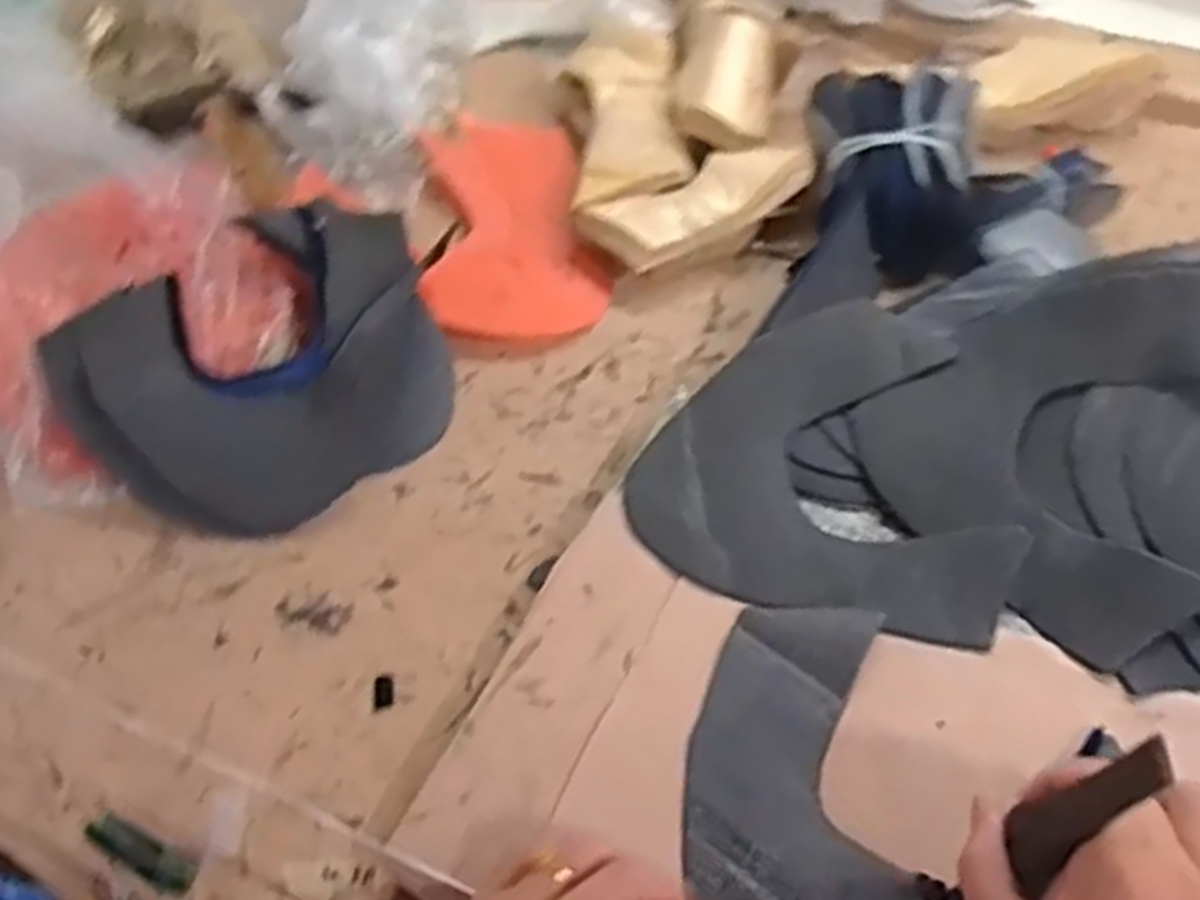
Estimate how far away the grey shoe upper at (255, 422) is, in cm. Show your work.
Edges: (55, 418), (402, 220)
Actual size ≈ 22.7 cm
Size in the image = √((402 − 55)² + (418 − 220)²) = 400 px
Focal length ≈ 1120 px
Depth = focal length × actual size / size in the image = 1120 × 22.7 / 400 = 63.6 cm
